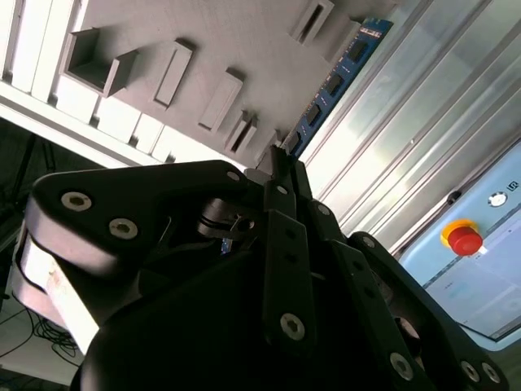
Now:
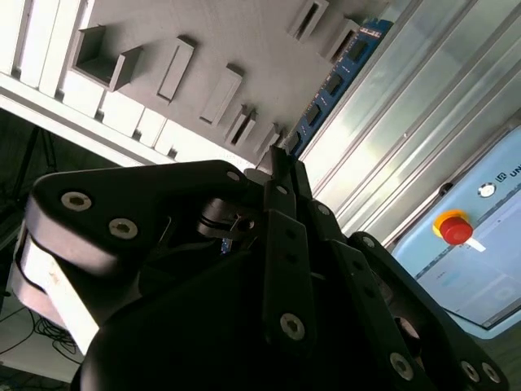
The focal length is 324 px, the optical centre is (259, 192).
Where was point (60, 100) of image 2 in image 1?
[54, 105]
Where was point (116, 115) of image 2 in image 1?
[111, 121]
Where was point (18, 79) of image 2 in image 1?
[9, 83]
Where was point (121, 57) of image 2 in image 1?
[115, 61]
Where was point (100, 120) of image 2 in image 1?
[95, 126]
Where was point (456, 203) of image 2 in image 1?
[465, 212]
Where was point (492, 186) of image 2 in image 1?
[503, 196]
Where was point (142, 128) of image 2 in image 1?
[139, 134]
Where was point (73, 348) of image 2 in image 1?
[73, 351]
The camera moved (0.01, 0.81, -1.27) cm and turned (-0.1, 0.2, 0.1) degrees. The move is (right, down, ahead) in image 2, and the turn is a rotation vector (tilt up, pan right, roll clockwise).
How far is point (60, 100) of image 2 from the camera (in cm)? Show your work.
Match in image 1: (54, 105)
Lens distortion: small
Without the rotation = (54, 105) rotated by (0.1, -0.2, -0.1) degrees = (52, 105)
Disparity in x = 52 - 60 = -8 px, too small to triangulate
Estimated depth ≈ 31.5 cm
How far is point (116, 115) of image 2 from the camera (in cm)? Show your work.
Match in image 1: (111, 121)
Lens distortion: small
Without the rotation = (111, 121) rotated by (0.1, -0.2, -0.1) degrees = (109, 121)
Disparity in x = 109 - 116 = -7 px, too small to triangulate
Estimated depth ≈ 32.0 cm
